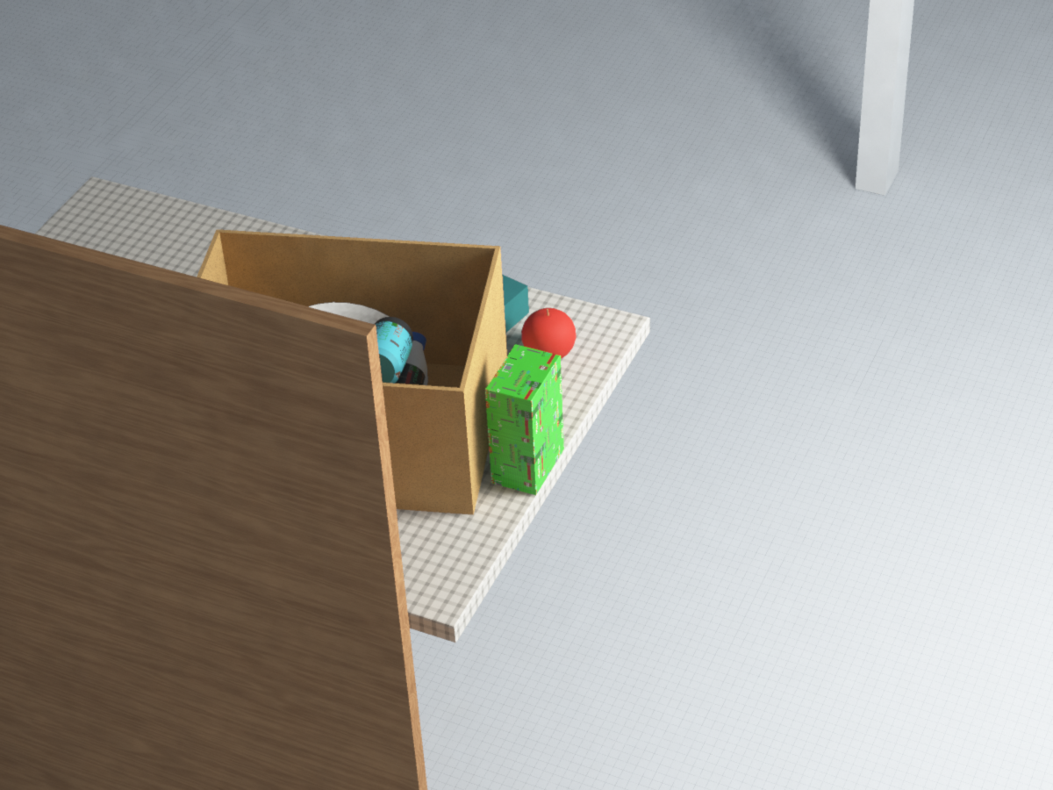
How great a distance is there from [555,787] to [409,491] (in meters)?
0.740

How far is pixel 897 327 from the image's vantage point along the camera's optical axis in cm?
415.3

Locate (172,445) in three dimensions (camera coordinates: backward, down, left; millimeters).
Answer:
(-2461, 58, 407)

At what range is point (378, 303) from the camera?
301.6 centimetres

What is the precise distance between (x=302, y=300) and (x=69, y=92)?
6.769 feet

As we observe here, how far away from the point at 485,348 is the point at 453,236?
5.229 ft

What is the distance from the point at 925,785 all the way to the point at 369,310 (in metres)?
1.162

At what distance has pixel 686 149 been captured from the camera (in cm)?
462.3

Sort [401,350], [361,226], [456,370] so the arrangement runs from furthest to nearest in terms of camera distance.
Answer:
[361,226] → [456,370] → [401,350]

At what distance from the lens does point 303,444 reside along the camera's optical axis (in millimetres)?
2359

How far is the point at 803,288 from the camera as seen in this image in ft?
13.957

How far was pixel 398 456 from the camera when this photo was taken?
279.6cm

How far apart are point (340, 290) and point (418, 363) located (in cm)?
19.9

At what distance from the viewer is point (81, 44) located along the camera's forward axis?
503.6 cm

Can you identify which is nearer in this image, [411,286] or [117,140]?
[411,286]

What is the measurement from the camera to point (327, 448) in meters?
2.345

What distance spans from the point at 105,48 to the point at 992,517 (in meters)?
2.426

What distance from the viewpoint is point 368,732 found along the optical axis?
2.666 m

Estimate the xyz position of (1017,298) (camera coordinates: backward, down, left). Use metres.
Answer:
(-4.204, -0.189, -0.964)

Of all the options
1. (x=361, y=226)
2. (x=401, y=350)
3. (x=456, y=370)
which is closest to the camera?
(x=401, y=350)

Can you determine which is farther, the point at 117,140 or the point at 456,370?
the point at 117,140

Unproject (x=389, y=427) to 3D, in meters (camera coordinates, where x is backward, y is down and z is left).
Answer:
(-2.765, 0.042, 0.177)

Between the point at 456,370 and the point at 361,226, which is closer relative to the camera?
the point at 456,370
